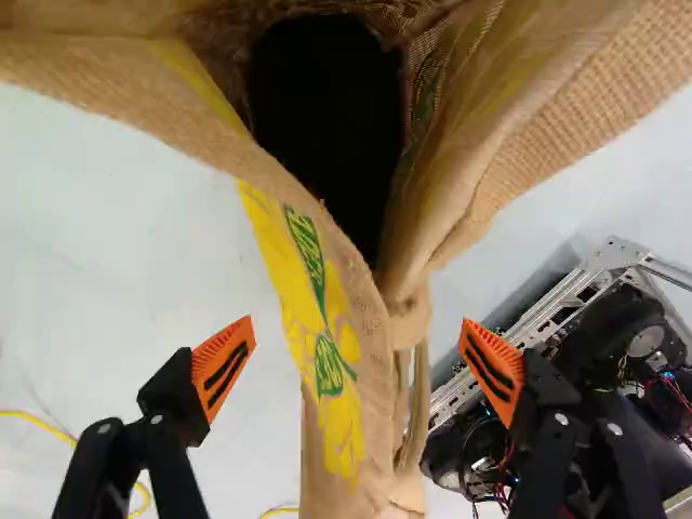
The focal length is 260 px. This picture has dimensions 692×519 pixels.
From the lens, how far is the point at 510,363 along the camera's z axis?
0.13 m

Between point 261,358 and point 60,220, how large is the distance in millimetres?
350

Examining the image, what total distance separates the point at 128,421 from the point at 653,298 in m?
0.94

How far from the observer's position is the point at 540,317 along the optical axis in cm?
40.8

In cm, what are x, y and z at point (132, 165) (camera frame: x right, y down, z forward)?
(-27.9, -13.1, 31.7)

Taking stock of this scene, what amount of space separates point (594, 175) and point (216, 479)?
3.333 feet

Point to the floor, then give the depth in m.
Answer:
[120, 260], 0.368 m

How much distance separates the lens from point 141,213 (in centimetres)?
34.3

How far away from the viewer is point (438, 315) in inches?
18.61

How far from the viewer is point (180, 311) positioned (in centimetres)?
41.6

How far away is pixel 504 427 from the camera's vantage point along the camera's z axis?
1.380 feet

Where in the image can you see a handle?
[421,400]

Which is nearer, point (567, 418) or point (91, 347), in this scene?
point (567, 418)

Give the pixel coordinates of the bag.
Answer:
(336, 400)

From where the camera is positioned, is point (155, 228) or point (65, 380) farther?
point (65, 380)

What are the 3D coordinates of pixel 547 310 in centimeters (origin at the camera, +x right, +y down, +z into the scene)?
(30.0, 6.3, 40.3)

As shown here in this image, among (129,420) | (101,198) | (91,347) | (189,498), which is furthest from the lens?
(129,420)

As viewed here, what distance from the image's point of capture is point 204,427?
12.2 centimetres

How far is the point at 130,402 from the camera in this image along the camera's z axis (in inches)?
19.63

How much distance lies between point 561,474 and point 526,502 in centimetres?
1.9
